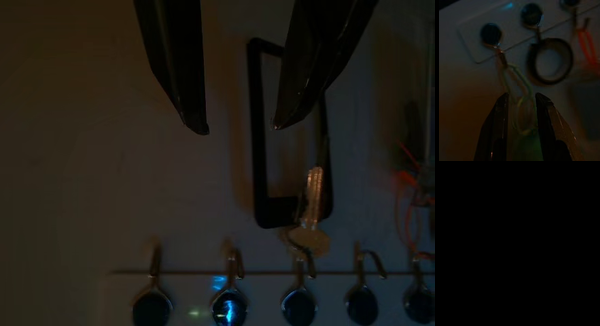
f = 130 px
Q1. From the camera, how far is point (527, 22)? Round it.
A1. Around 12 cm.

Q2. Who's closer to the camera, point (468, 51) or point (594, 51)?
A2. Point (468, 51).

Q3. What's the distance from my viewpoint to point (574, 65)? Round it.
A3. Around 13 cm.

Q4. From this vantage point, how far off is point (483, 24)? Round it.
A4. Around 11 cm.

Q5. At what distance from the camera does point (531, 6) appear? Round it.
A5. Around 12 cm.

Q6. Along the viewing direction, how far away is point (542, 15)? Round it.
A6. Around 12 cm.

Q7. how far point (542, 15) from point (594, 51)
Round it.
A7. Around 6 cm.

